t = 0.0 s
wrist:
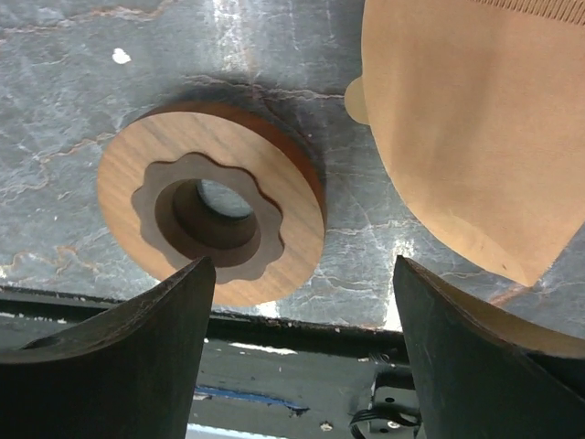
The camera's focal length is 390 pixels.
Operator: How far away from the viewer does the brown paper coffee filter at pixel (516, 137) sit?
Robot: about 14.6 cm
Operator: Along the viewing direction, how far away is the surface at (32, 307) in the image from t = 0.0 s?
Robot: about 28.7 cm
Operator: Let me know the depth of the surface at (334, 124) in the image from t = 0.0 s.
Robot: about 16.0 cm
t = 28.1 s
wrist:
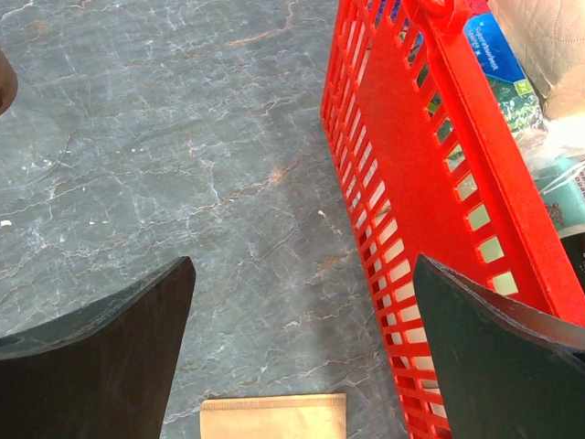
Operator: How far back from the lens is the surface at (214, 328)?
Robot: about 32.5 cm
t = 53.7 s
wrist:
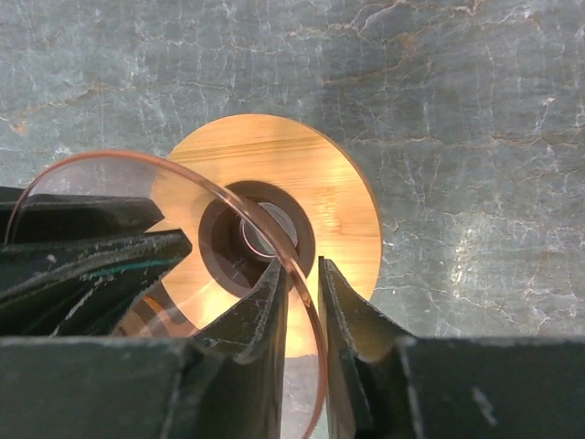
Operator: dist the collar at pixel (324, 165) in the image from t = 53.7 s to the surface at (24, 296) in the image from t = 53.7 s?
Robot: about 11.5 cm
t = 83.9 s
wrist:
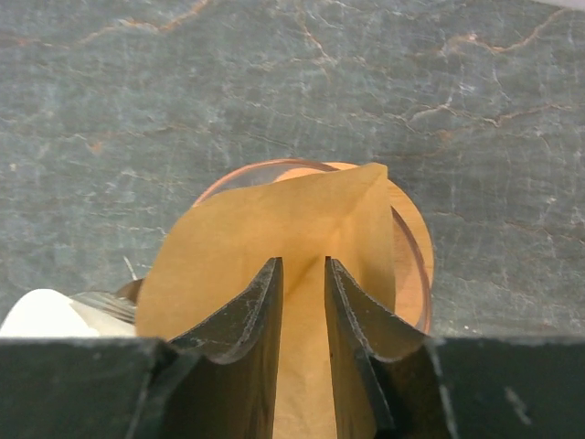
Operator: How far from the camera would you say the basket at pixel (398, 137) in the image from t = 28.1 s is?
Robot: about 23.7 cm
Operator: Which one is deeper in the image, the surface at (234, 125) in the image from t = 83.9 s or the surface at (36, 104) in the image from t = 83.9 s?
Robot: the surface at (36, 104) in the image from t = 83.9 s
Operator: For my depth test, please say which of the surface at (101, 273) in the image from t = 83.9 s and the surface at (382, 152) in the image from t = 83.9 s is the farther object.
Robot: the surface at (101, 273) in the image from t = 83.9 s
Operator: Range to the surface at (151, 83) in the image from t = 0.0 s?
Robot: about 16.6 cm
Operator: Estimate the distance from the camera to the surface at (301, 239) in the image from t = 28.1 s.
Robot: about 36.7 cm
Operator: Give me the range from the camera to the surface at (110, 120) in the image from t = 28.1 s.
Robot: about 37.9 cm
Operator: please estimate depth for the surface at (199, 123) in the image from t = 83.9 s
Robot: about 42.9 cm
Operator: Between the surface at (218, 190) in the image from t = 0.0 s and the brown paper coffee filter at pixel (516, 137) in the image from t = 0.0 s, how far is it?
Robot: about 13.0 cm
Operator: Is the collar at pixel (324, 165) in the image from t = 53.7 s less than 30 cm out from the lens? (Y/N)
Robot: Y
